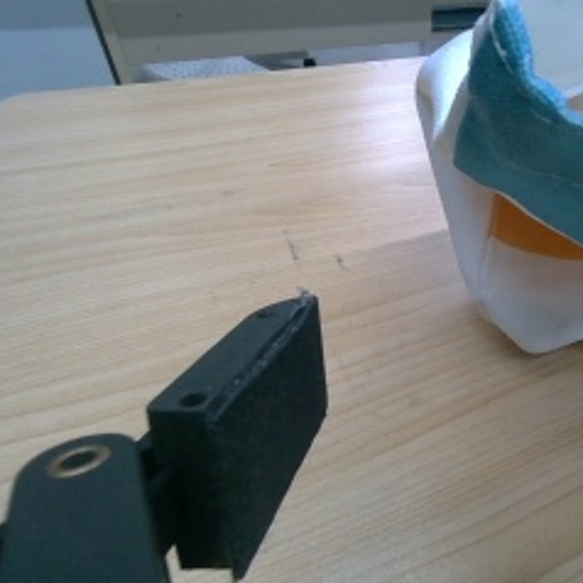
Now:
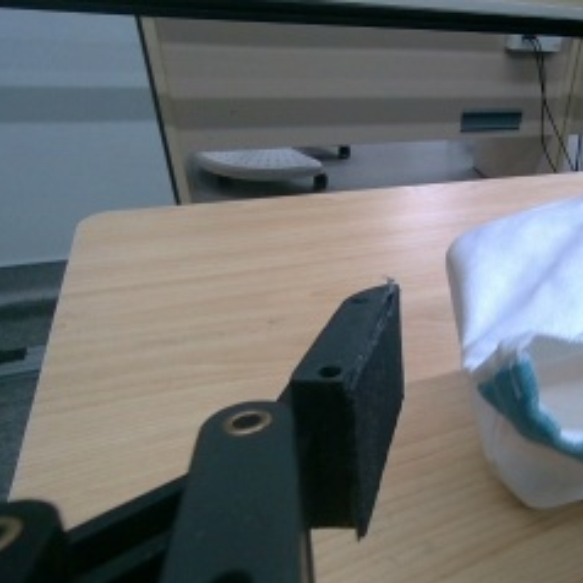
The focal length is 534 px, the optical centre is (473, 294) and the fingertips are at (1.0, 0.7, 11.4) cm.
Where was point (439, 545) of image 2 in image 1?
[426, 397]
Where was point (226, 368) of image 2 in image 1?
[176, 240]
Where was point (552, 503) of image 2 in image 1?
[551, 347]
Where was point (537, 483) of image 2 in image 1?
[535, 329]
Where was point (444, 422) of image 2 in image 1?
[426, 280]
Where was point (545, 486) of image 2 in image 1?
[543, 330]
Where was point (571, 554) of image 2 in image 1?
[573, 399]
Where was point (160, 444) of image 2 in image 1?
[104, 315]
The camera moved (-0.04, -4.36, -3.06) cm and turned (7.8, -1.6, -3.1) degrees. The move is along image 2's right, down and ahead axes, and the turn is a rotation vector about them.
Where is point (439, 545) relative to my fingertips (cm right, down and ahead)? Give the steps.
Match in image 1: (426, 397)
Lens distortion: small
Corrected for the turn = (426, 397) rotated by (-7.8, 1.6, 3.1) degrees = (432, 472)
Parallax in y = 472 - 545 = -73 px
Pixels from centre = 472 - 294 = 178 px
Depth = (focal length · move down - pixels from centre · move ahead) / parallax = (534 · (-4.36) - 178 · (-3.06)) / (-73) = (-2328.24 - (-544.68)) / (-73) = -1783.56 / (-73) = 24.4 cm
Right of the camera = (x - centre x) · depth / focal length = (439 - 473) · 24.4 / 534 = -1.6 cm
Down from the camera = (y - centre y) · depth / focal length = (545 - 294) · 24.4 / 534 = 11.5 cm
Offset = (right, down, depth) - fingertips = (-1.6, 11.5, 24.4) - (1.0, 0.7, 11.4) = (-2.6, 10.8, 13.0) cm
Would closing now pinch that exact spot? no
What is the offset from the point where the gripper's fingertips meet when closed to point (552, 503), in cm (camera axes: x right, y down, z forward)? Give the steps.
Match in image 1: (551, 347)
Lens distortion: small
Corrected for the turn = (551, 347) rotated by (-7.8, 1.6, 3.1) degrees = (563, 427)
Parallax in y = 427 - 503 = -76 px
Pixels from centre = 427 - 294 = 133 px
Depth = (focal length · move down - pixels from centre · move ahead) / parallax = (534 · (-4.36) - 133 · (-3.06)) / (-76) = (-2328.24 - (-406.98)) / (-76) = -1921.26 / (-76) = 25.3 cm
Right of the camera = (x - centre x) · depth / focal length = (552 - 473) · 25.3 / 534 = 3.7 cm
Down from the camera = (y - centre y) · depth / focal length = (503 - 294) · 25.3 / 534 = 9.9 cm
Offset = (right, down, depth) - fingertips = (3.7, 9.9, 25.3) - (1.0, 0.7, 11.4) = (2.7, 9.2, 13.9) cm
Would closing now pinch that exact spot? no
